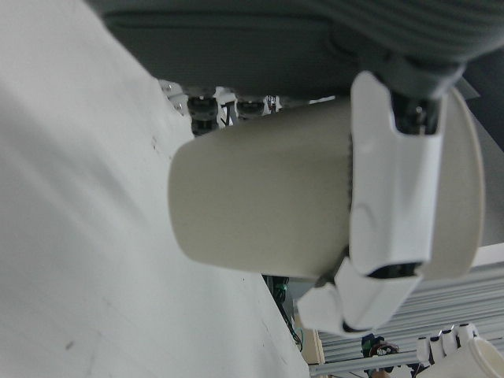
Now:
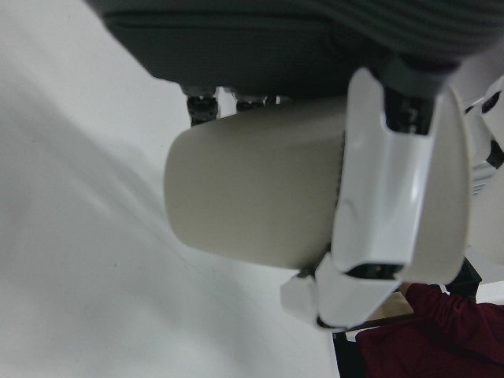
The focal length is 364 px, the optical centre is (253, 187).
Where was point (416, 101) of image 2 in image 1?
on the gripper
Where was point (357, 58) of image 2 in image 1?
on the gripper
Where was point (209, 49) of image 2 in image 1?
on the gripper
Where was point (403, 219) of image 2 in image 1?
moved
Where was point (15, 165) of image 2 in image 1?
out of view
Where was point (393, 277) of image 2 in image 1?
on the gripper
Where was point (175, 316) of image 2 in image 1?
out of view
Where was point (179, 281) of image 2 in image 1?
out of view
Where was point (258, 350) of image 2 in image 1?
out of view
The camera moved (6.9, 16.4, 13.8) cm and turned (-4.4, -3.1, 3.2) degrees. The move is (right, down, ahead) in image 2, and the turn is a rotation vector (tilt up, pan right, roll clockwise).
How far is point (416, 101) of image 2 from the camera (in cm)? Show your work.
In image 1: it moves with the camera, so can't triangulate
Depth by eye ~ 7.4 cm
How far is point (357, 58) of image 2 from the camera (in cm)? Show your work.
In image 1: it moves with the camera, so can't triangulate
Depth by eye ~ 8.7 cm
